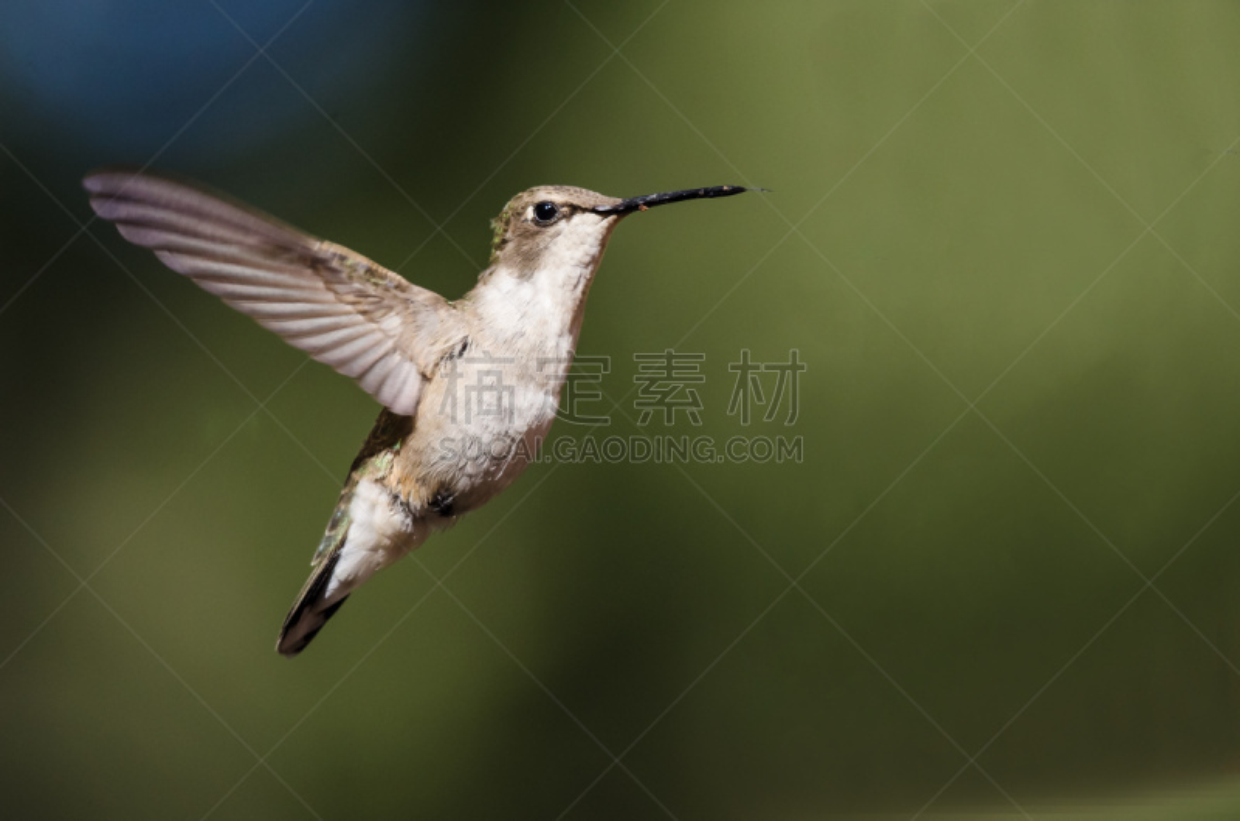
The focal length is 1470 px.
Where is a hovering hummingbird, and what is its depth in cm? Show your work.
Location: (399, 350)
Edges: (92, 206), (552, 411)
Span in pixels = √((552 − 92)² + (411 − 206)²) = 504 px
Real span ≈ 6.2 cm
Distance = focal length × real span / span in pixels = 1470 × 6.2 / 504 = 18.1 cm
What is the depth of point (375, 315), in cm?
18.1
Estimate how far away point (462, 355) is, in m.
0.183
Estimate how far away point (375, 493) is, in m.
0.195
